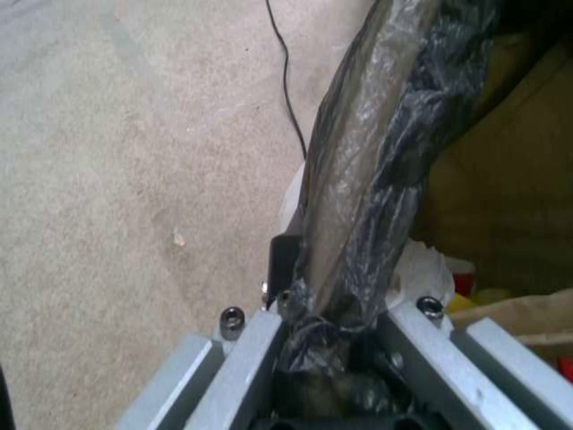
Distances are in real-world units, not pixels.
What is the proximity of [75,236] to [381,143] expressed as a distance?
1.509 feet

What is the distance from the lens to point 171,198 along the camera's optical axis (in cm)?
43.9

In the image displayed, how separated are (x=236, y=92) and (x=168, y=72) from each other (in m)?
0.148

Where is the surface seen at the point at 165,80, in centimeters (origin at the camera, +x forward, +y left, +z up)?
(56.4, 23.2, 19.8)

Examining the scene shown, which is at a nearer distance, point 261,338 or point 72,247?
point 261,338

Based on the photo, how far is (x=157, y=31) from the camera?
643mm

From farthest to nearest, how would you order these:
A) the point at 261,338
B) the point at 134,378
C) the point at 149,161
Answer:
1. the point at 149,161
2. the point at 134,378
3. the point at 261,338

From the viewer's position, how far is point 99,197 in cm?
44.0

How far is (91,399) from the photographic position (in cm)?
31.7

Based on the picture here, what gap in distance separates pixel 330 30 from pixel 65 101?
0.545 m

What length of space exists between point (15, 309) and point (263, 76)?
464 millimetres

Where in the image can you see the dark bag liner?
[357, 179]

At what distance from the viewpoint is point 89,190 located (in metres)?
0.446

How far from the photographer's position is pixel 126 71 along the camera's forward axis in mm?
580

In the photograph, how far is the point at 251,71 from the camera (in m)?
0.575

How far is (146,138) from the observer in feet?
1.626

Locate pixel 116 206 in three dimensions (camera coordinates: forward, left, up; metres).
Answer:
(0.433, 0.252, 0.012)

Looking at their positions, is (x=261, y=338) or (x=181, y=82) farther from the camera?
(x=181, y=82)
